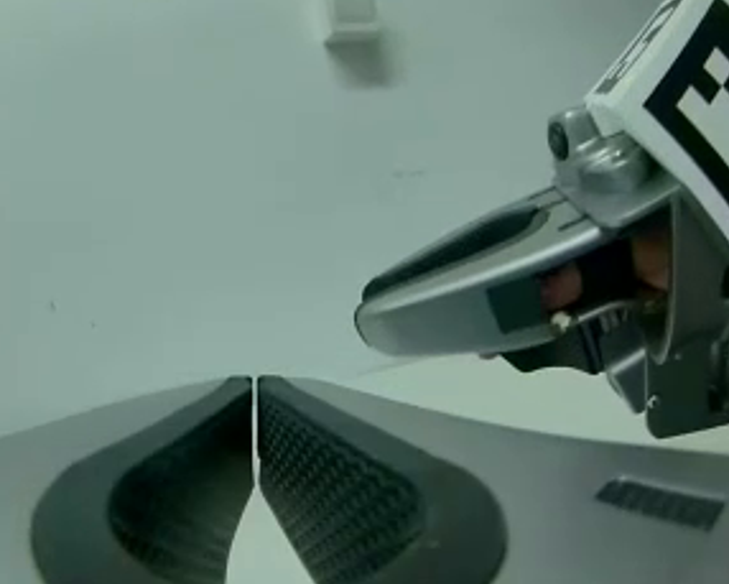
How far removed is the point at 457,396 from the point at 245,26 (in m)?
0.633

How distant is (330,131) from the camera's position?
548 mm

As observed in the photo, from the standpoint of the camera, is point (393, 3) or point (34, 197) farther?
point (393, 3)

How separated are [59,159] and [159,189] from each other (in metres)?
0.152

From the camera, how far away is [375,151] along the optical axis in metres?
0.588

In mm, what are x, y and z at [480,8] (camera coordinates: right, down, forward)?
(253, -516, 622)

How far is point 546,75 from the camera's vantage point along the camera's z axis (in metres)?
0.722

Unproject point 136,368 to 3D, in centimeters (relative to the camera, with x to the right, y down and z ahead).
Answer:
(-32.6, 12.8, 51.1)

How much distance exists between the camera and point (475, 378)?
624 mm

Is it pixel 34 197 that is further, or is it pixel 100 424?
pixel 100 424

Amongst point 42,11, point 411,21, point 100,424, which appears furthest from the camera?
point 411,21

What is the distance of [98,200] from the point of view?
16.98 inches

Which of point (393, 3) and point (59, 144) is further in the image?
point (393, 3)

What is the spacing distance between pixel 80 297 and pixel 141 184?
0.188m

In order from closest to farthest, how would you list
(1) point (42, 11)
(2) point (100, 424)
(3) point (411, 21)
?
1. (1) point (42, 11)
2. (2) point (100, 424)
3. (3) point (411, 21)

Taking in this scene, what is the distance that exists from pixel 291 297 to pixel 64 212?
0.357 metres

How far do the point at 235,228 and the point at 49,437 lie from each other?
448 millimetres

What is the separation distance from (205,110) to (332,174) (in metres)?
0.215

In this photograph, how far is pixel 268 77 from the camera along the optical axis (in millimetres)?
490

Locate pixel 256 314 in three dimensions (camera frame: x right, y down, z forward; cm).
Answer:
(-15.9, 3.8, 56.7)

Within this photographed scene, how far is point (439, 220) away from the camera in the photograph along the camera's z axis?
0.666 meters

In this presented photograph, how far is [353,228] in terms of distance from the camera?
0.600 m

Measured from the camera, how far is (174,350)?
1.734 ft
